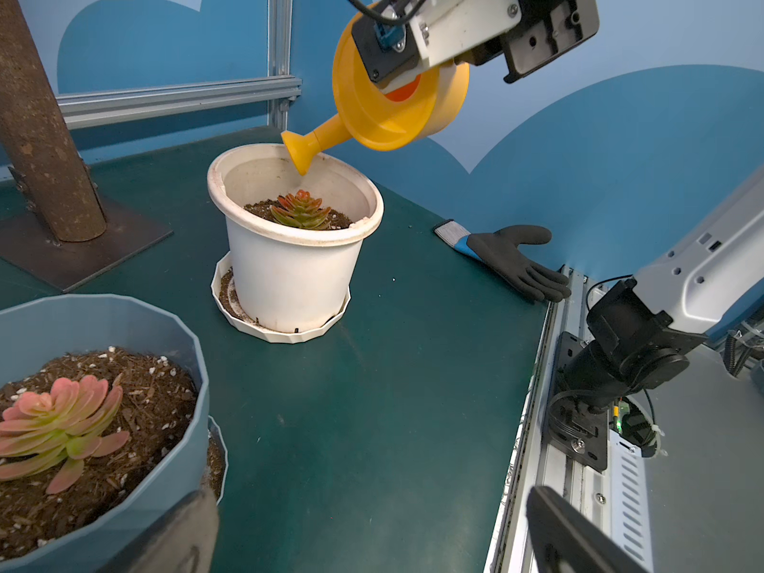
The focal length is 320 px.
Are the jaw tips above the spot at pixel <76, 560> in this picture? yes
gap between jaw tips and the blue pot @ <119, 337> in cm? 21.1 centimetres
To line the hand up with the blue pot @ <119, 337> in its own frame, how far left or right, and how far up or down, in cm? left: 17.0 centimetres; down: 2.3 centimetres
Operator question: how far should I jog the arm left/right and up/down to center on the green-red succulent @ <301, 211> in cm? left: 7.1 centimetres; up: 2.7 centimetres
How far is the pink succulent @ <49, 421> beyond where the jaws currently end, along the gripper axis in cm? 6.3 centimetres
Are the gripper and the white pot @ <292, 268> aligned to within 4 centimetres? no
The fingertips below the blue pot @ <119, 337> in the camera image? yes
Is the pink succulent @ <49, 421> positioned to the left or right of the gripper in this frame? left
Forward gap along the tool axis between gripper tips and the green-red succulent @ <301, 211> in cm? 26.2 centimetres
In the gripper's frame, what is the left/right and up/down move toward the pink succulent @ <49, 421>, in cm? left: 16.8 centimetres; down: 3.4 centimetres
